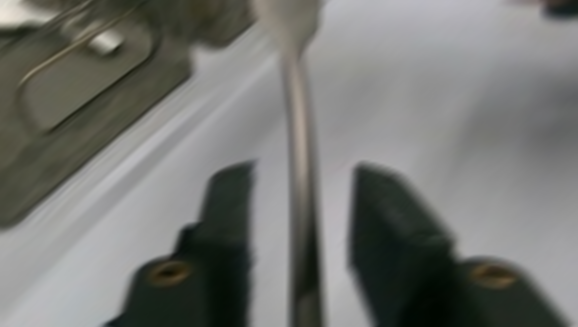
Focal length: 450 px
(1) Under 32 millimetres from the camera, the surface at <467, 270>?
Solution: Nope
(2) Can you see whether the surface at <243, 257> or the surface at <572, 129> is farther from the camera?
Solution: The surface at <572, 129>
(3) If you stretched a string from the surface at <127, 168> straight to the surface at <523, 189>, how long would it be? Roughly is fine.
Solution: 201 millimetres
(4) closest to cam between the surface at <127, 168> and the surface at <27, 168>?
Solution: The surface at <27, 168>
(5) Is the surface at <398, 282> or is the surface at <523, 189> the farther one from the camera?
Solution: The surface at <523, 189>
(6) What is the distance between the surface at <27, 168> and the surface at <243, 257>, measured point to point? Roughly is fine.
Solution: 161 millimetres
